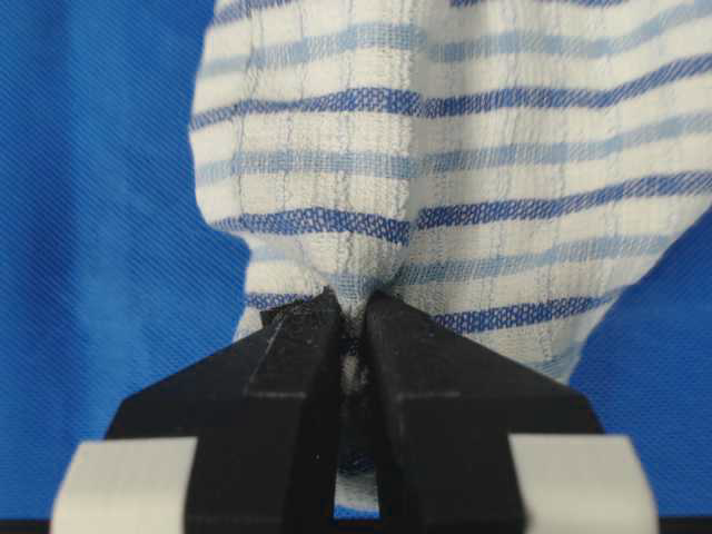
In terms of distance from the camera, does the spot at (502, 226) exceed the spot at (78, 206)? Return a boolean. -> false
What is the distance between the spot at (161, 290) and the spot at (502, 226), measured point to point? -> 9.0 centimetres
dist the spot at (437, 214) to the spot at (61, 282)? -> 10.3 centimetres
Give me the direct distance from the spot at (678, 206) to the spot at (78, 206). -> 15.2 centimetres
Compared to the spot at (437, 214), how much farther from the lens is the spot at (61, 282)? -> 2.7 centimetres
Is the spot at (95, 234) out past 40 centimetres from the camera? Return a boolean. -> false
